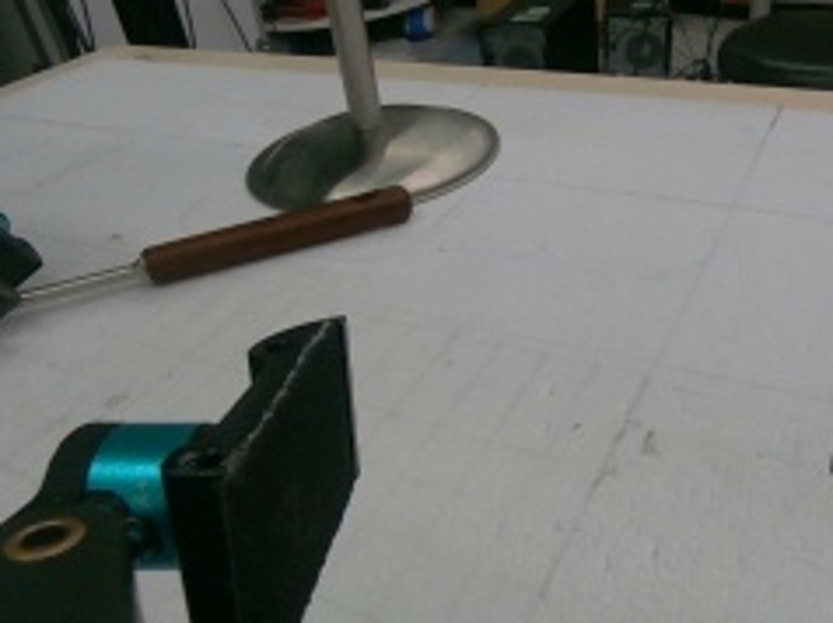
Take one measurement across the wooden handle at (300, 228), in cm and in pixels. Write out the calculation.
Physical size ≈ 12.5 cm
Edges: (146, 267), (411, 201)
Apparent size = √((411 - 146)² + (267 - 201)²) = 273 px
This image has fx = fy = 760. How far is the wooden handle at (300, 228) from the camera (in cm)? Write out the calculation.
Depth = focal length · physical size / apparent size = 760 · 12.5 / 273 = 34.8 cm
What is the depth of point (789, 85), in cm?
110.8
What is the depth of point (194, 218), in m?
0.405
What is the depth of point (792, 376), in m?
0.266
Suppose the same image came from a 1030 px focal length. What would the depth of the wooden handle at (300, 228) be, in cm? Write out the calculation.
Depth = focal length · physical size / apparent size = 1030 · 12.5 / 273 = 47.2 cm
